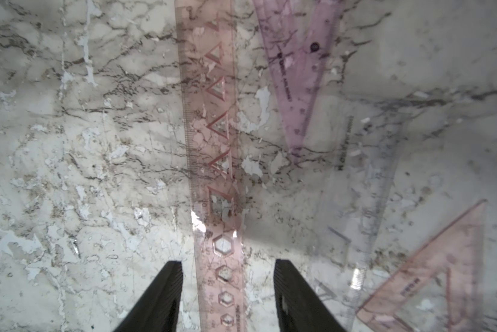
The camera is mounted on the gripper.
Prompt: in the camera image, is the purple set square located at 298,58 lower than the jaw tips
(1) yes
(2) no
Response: 2

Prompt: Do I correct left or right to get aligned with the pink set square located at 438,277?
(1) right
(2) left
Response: 1

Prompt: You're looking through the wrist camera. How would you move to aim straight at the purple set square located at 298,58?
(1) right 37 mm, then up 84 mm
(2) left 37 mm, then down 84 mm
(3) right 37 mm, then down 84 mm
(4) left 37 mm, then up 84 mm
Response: 1

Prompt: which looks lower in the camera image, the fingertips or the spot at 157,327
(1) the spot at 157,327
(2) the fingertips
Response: 1

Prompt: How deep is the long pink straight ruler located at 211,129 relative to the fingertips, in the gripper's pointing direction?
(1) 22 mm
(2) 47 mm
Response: 2

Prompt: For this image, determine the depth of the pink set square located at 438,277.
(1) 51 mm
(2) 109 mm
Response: 2

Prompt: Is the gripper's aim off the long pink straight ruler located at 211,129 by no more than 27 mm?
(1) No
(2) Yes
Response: 1

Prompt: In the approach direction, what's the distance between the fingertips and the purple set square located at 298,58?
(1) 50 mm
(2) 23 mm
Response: 1

